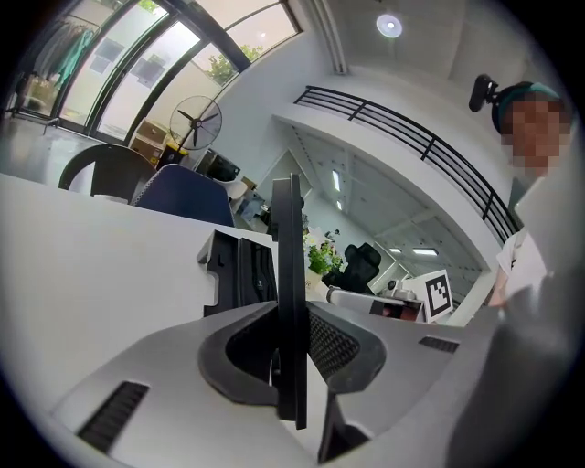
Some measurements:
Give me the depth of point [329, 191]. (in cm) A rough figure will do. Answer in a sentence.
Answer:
The distance from the camera to point [329, 191] is 491cm.
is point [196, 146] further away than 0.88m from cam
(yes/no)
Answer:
Yes
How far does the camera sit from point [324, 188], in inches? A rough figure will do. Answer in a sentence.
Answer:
Seen from the camera, point [324, 188] lies at a depth of 205in.
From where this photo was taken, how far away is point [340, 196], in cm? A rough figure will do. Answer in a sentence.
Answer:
In this image, the depth of point [340, 196] is roughly 441cm.
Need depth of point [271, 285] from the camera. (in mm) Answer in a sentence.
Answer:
The depth of point [271, 285] is 228mm.
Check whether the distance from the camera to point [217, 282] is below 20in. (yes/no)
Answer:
Yes
